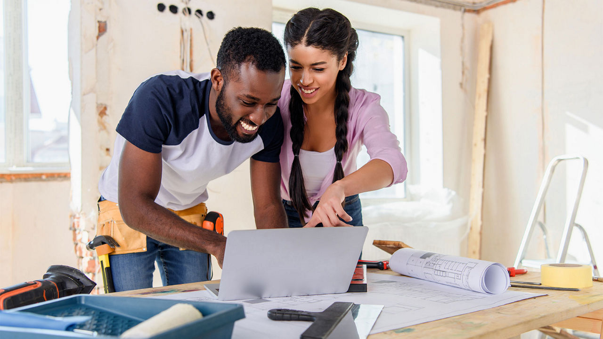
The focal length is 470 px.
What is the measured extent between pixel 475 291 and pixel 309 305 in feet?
1.33

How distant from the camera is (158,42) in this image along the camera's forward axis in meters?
2.65

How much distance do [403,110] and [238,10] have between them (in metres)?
1.63

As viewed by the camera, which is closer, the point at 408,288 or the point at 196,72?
the point at 408,288

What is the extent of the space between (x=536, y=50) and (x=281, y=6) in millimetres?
1856

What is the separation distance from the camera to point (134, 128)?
4.26ft

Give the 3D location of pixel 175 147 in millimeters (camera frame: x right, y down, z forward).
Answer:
(-376, -66, 1418)

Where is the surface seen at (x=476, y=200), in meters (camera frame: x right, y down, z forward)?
(1.37, 0.24, 3.72)

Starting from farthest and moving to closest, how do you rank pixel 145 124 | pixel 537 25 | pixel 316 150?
pixel 537 25 → pixel 316 150 → pixel 145 124

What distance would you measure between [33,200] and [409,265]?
252 cm

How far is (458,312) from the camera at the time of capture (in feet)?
2.96

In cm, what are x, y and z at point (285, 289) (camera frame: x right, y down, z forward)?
(-4, 27, 104)

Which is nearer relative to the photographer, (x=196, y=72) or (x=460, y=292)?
(x=460, y=292)

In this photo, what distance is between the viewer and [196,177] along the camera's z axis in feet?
4.90

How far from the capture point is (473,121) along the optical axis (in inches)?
151

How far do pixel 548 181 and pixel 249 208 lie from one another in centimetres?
177

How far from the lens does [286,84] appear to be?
68.4 inches

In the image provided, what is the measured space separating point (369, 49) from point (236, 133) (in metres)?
2.47

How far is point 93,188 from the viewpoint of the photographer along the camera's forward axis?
248cm

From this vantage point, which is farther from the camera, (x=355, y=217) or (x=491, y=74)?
(x=491, y=74)

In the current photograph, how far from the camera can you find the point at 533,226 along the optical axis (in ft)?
8.91

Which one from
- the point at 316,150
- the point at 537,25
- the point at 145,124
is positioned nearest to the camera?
the point at 145,124

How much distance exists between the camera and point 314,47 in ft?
4.86
